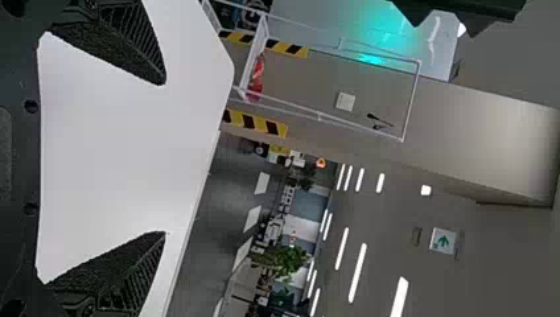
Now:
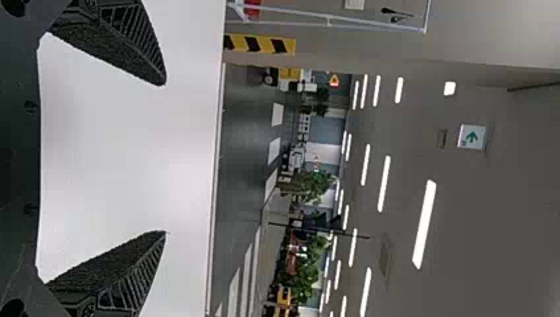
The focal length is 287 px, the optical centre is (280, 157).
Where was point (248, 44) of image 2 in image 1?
[245, 121]
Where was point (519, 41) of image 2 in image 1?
[484, 164]
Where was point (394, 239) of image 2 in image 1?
out of view
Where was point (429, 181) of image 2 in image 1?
[402, 278]
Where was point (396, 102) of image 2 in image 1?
[377, 192]
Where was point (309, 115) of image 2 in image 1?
[294, 188]
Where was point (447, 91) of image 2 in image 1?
[423, 192]
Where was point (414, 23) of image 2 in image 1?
[393, 132]
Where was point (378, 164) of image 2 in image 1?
[354, 250]
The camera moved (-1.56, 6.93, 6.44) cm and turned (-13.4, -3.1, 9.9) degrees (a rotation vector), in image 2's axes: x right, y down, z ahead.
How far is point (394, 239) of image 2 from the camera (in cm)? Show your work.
In image 1: out of view, so can't triangulate
Depth: about 528.1 cm
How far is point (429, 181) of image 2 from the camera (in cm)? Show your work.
In image 1: (402, 278)
Lens distortion: small
Without the rotation = (402, 278) rotated by (13.4, 3.1, -9.9) degrees = (426, 184)
Disparity in x = 426 - 429 = -3 px, too small to triangulate
Depth: about 396.7 cm
